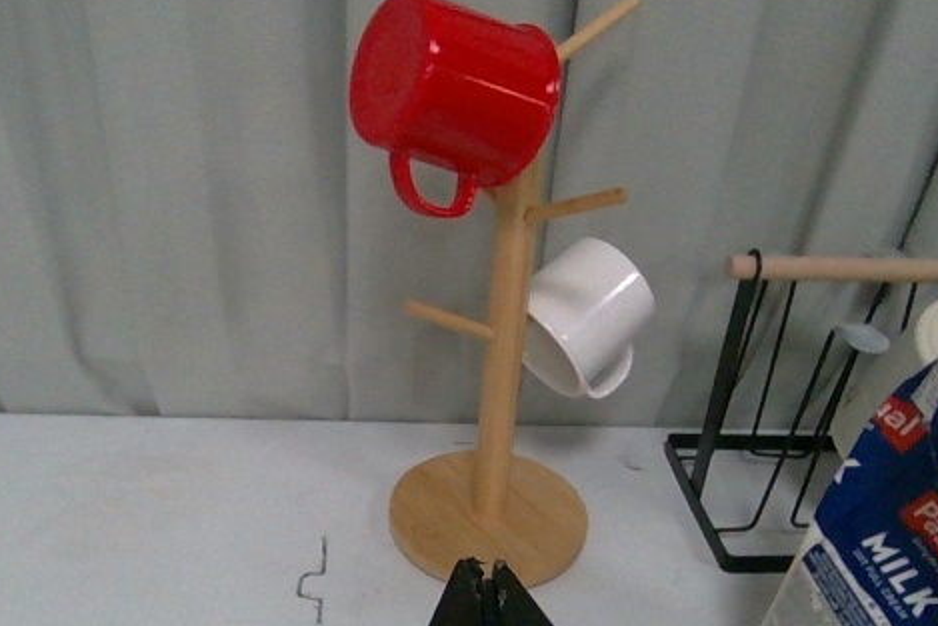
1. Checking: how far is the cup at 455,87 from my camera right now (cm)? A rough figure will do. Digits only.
32
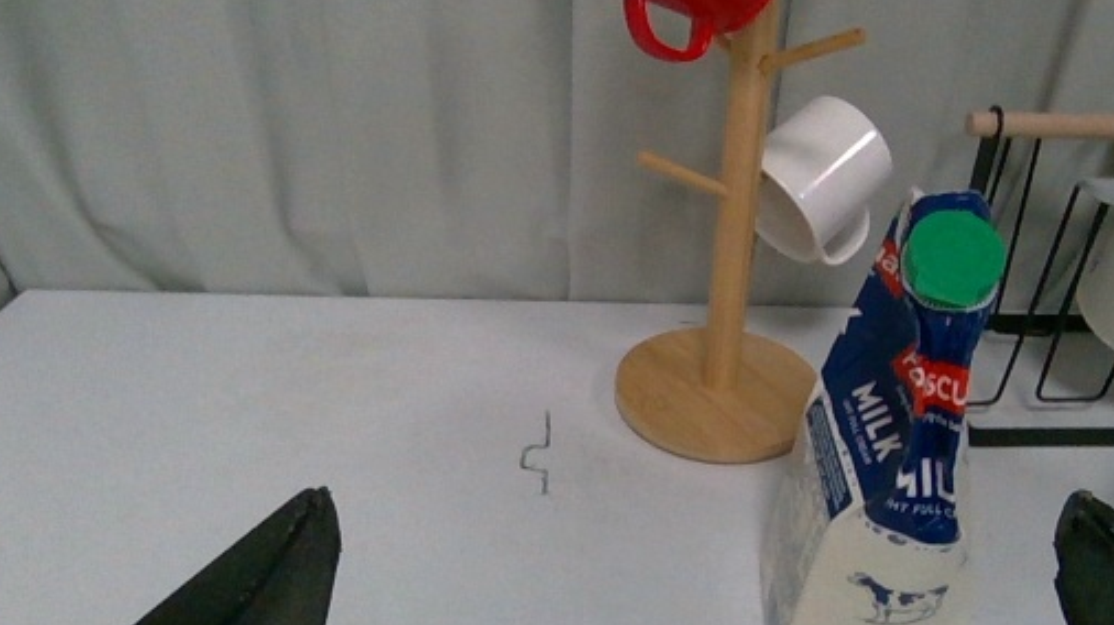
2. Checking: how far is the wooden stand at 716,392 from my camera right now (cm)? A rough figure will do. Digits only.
53
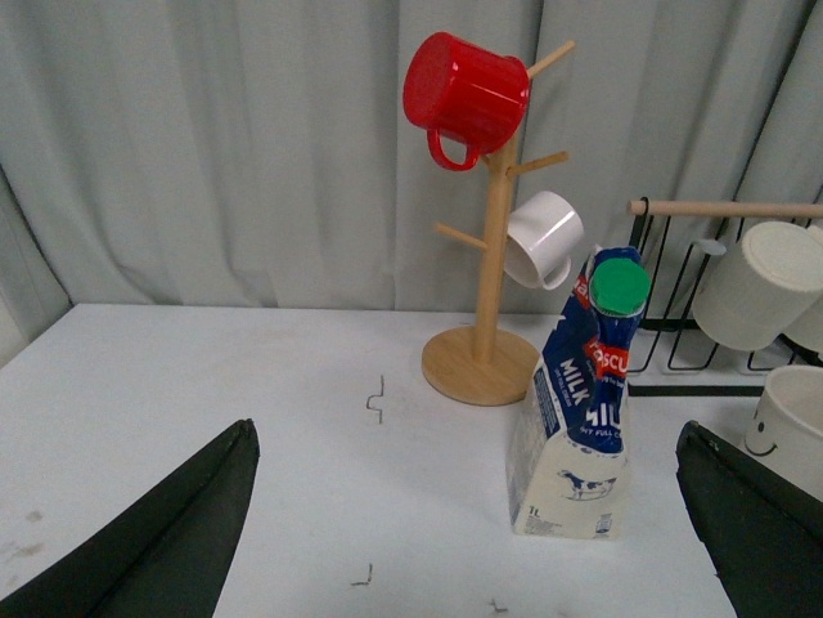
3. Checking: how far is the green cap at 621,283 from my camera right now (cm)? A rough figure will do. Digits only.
28
